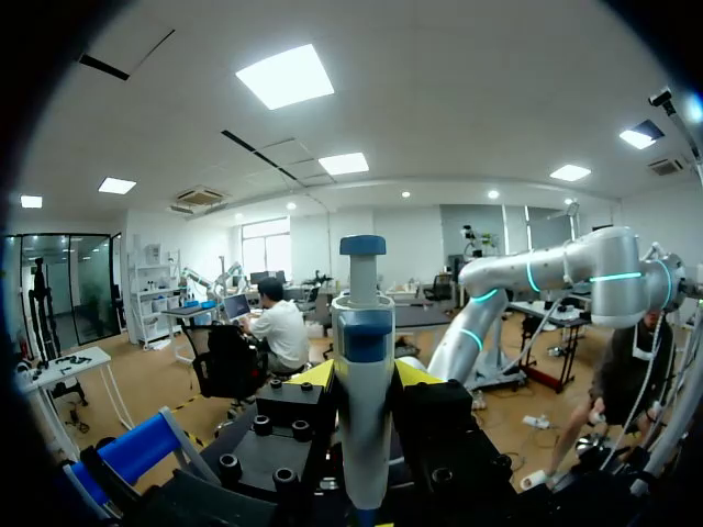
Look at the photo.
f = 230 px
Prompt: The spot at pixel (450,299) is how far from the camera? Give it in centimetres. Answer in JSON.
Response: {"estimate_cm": 464}

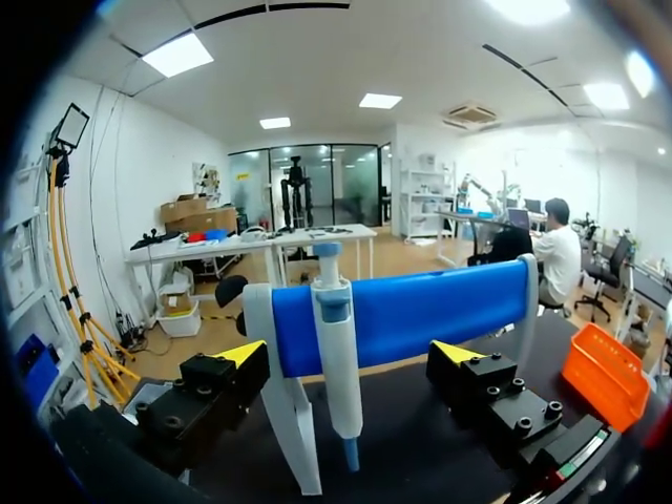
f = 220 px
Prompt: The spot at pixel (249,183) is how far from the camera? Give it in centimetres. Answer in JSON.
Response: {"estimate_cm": 514}

